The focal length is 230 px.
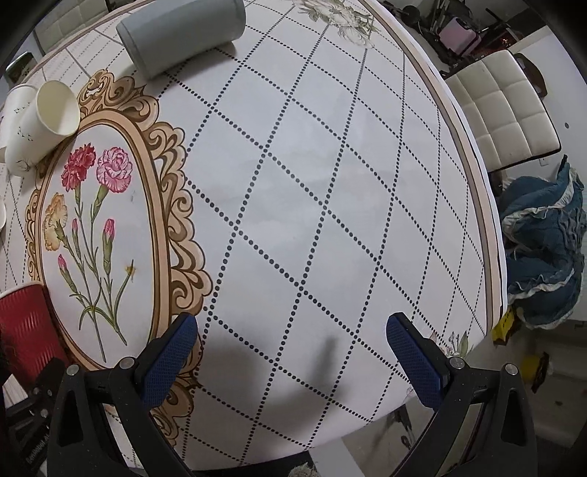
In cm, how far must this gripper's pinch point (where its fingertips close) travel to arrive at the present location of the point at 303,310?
3.2

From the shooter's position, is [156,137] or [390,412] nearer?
[156,137]

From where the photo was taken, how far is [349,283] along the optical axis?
0.548 ft

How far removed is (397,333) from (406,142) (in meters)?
0.184

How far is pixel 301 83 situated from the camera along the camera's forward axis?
0.547 feet

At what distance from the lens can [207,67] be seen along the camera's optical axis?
0.491 feet

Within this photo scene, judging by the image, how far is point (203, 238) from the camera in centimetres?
14.7

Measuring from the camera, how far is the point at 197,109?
148 mm

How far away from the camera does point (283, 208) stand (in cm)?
15.9

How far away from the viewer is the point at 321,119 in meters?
0.168

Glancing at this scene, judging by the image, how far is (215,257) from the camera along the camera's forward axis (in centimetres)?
14.9

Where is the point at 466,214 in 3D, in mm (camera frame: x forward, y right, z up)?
(201, 202, 40)

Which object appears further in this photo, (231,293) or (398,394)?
(398,394)

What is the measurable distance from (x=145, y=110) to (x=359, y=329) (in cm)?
26.1

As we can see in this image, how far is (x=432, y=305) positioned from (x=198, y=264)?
210 mm

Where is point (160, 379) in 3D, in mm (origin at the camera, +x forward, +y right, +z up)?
(66, -51, -51)

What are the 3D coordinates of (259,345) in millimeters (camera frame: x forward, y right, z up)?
(152, -23, -70)

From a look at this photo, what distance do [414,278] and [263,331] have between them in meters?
0.137

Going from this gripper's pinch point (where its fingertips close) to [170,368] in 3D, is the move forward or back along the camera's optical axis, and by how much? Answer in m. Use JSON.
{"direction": "back", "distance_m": 0.053}

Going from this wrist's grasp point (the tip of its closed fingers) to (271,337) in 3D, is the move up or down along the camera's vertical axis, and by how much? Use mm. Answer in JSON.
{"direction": "down", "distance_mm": 27}

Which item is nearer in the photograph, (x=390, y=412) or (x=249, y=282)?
(x=249, y=282)

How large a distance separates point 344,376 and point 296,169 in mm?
171

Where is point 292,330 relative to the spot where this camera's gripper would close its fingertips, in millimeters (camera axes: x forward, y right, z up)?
(28, -1, -23)

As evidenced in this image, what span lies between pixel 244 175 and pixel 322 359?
0.496 ft

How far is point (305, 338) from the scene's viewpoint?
0.521 ft
